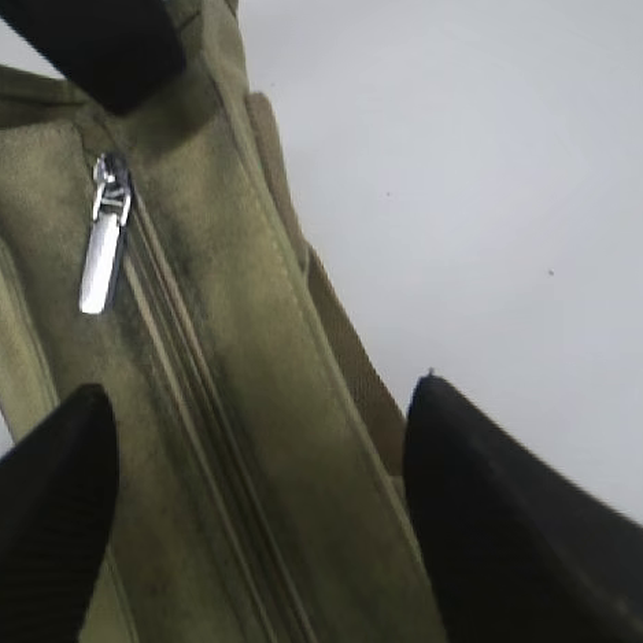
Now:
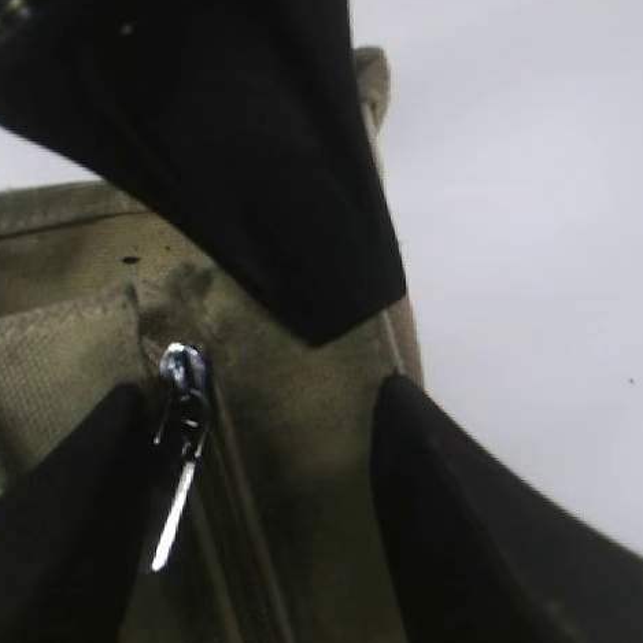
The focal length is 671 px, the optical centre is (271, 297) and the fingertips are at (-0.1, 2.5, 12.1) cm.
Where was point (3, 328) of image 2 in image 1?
out of view
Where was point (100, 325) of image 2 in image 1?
[56, 141]
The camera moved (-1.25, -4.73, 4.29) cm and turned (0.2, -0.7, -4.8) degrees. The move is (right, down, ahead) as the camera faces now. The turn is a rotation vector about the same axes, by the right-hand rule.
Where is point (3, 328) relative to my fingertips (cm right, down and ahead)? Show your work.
Same point in image 1: out of view, so can't triangulate
Depth: about 11.4 cm
Right of the camera = (x - centre x) * depth / focal length = (3 - 271) * 11.4 / 671 = -4.6 cm
Down from the camera = (y - centre y) * depth / focal length = (328 - 297) * 11.4 / 671 = 0.5 cm
Offset = (right, down, depth) - fingertips = (-4.6, 0.5, 11.4) - (-0.1, 2.5, 12.1) = (-4.5, -2.0, -0.7) cm
Would the fingertips close on that exact spot? no
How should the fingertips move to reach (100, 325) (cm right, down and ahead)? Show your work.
Same point in image 1: (56, 141)
Lens distortion: small
Corrected for the turn = (56, 141) rotated by (-0.2, 0.7, 4.8) degrees = (79, 127)
Shift in y = 127 - 325 = -198 px
Pixels from centre = 127 - 297 = -170 px
Depth = (focal length * move down - pixels from centre * move ahead) / shift = (671 * (-4.73) - (-170) * 4.29) / (-198) = (-3173.83 - (-729.3)) / (-198) = -2444.53 / (-198) = 12.3 cm
Right of the camera = (x - centre x) * depth / focal length = (100 - 271) * 12.3 / 671 = -3.1 cm
Down from the camera = (y - centre y) * depth / focal length = (325 - 297) * 12.3 / 671 = 0.5 cm
Offset = (right, down, depth) - fingertips = (-3.1, 0.5, 12.3) - (-0.1, 2.5, 12.1) = (-3.0, -2.0, 0.2) cm
Would the fingertips close on that exact spot? maybe
